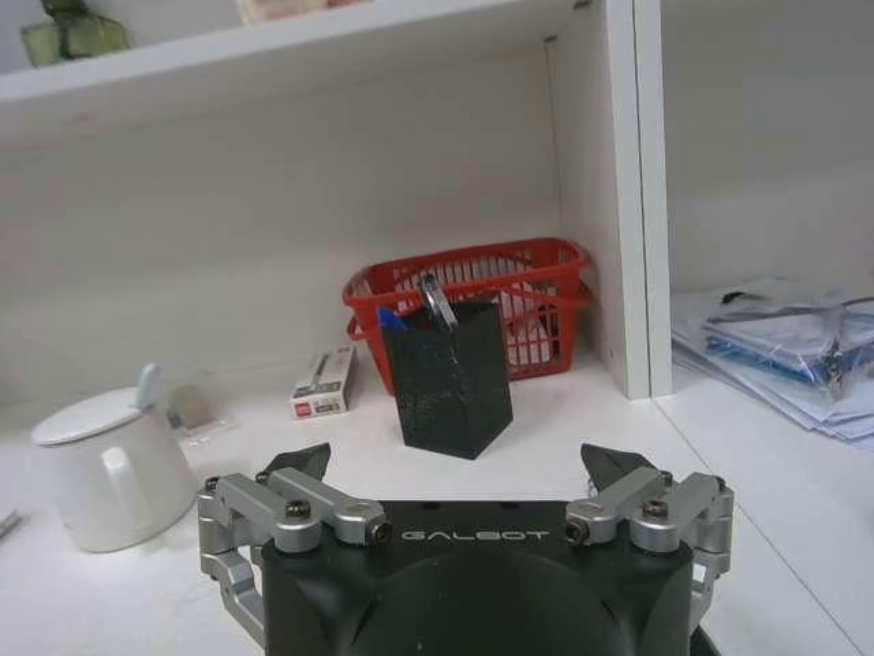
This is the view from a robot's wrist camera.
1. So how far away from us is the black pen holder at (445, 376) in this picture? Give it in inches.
16.2 inches.
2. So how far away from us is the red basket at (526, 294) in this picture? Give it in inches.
19.5 inches.
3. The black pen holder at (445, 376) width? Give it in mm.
Roughly 94 millimeters.
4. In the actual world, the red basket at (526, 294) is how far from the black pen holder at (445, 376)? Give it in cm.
The distance is about 13.4 centimeters.
